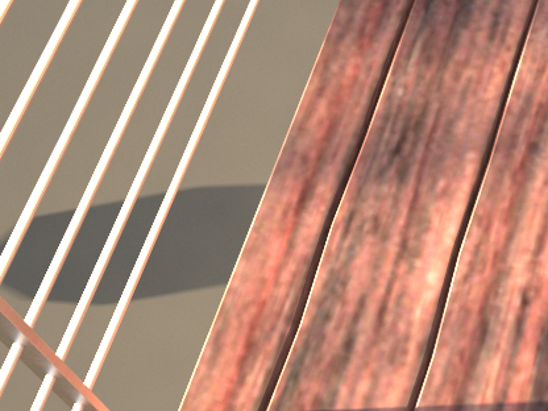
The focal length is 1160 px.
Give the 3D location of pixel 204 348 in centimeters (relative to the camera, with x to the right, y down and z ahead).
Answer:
(-8, 17, 138)

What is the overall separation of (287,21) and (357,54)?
10.7 meters

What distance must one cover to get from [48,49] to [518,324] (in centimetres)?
60

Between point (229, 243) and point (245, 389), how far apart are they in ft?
32.3

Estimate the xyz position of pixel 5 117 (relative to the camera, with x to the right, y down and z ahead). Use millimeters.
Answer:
(-2590, -853, 12287)

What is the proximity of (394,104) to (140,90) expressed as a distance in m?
0.38

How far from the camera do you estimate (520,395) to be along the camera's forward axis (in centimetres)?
128

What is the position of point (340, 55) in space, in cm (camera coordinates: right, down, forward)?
(9, -20, 155)

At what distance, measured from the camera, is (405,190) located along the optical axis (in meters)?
1.44

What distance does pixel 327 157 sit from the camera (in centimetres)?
148

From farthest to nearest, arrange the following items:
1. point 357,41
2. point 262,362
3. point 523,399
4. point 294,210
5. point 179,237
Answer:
point 179,237
point 357,41
point 294,210
point 262,362
point 523,399

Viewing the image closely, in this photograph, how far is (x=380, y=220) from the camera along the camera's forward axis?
4.67 feet

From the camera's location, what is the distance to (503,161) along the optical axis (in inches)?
56.4

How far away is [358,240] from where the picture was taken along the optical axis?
55.7 inches

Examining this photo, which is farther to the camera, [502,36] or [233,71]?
[233,71]

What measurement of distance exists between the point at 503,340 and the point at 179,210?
10.2 meters

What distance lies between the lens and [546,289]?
1.34 m

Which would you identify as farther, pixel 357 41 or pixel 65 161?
pixel 65 161

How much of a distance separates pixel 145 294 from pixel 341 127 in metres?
9.75

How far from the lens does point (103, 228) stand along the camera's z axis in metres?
11.5

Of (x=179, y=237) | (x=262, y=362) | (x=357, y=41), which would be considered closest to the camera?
(x=262, y=362)

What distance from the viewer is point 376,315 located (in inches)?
53.7
